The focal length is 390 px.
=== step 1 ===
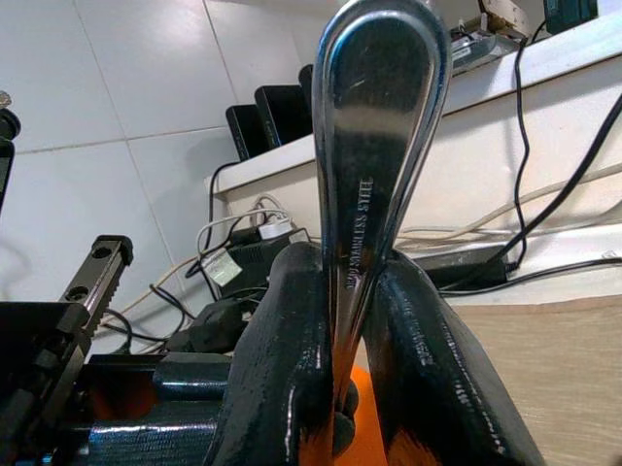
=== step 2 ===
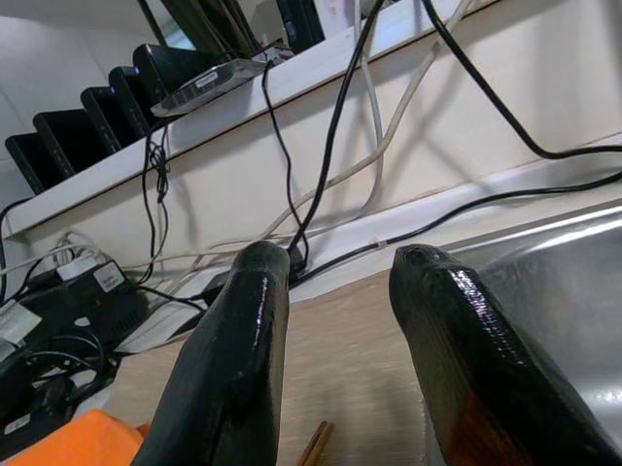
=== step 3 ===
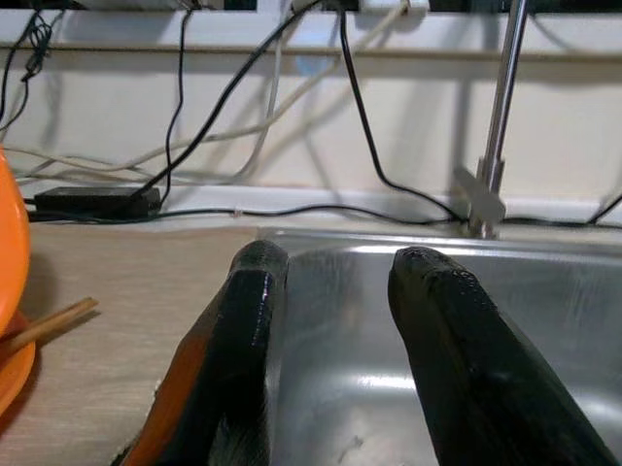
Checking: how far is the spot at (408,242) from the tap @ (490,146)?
0.140 m
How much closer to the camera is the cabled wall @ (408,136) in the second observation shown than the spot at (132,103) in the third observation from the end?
0.257 m
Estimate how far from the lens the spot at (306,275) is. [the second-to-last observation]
0.469 m
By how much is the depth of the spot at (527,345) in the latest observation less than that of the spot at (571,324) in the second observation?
0.274 m
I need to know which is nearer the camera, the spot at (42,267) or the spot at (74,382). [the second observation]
The spot at (74,382)
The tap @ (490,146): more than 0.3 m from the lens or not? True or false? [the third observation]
True
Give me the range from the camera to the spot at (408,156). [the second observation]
0.444 m
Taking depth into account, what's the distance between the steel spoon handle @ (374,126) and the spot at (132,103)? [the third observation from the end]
0.735 m
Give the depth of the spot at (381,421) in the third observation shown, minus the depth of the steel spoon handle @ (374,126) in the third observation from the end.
0.337 m
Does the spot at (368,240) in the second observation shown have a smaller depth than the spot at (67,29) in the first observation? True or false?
True
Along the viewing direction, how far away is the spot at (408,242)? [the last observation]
0.420 m
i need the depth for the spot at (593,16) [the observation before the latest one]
0.353 m
